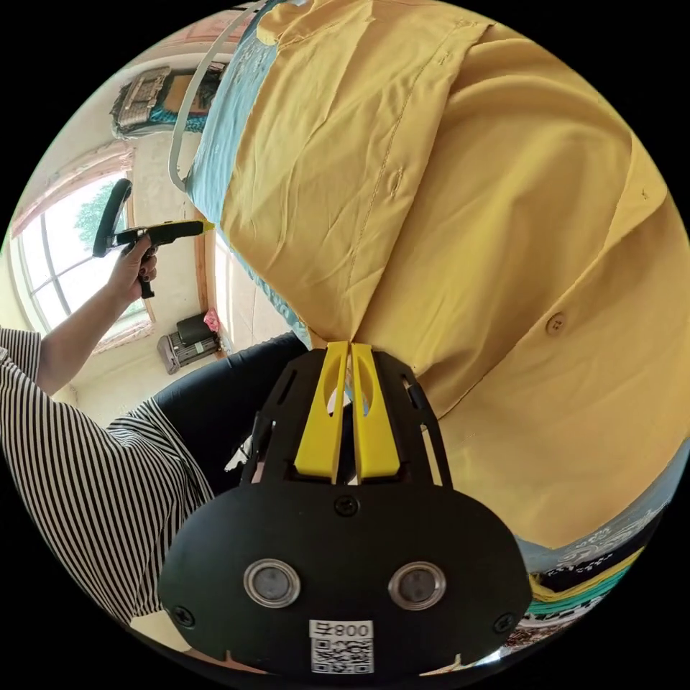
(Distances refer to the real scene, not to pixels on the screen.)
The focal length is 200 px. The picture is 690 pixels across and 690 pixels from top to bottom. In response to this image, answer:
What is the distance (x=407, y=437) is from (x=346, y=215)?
0.444ft

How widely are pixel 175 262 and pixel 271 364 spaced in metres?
3.343

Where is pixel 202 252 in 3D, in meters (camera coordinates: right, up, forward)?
(-2.114, 1.461, 2.285)

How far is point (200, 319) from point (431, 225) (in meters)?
3.972

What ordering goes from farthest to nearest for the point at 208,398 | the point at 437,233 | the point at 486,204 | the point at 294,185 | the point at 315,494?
the point at 208,398 > the point at 294,185 > the point at 437,233 > the point at 486,204 > the point at 315,494

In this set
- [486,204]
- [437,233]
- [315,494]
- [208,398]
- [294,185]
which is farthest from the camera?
[208,398]

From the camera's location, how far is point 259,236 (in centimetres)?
17.9

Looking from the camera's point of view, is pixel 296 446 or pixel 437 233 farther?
pixel 437 233

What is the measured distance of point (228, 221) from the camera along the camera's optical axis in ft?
0.710

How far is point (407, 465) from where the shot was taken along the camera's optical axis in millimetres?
61

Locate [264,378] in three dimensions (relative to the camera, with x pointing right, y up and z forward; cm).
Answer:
(-13.7, -4.4, 32.0)

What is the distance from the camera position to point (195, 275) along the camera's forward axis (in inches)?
100.11

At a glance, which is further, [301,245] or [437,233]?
[301,245]

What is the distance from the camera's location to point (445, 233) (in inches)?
3.59

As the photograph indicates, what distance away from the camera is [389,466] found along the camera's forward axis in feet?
0.198

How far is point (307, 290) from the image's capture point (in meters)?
0.164

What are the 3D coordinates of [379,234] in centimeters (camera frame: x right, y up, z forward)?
(2.1, 7.4, 11.2)

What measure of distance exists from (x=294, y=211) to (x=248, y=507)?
0.622 ft

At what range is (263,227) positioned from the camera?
0.172 metres

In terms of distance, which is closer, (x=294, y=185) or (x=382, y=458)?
(x=382, y=458)

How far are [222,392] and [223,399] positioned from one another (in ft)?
0.039

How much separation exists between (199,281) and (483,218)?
363.2 cm

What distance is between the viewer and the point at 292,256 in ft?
0.527
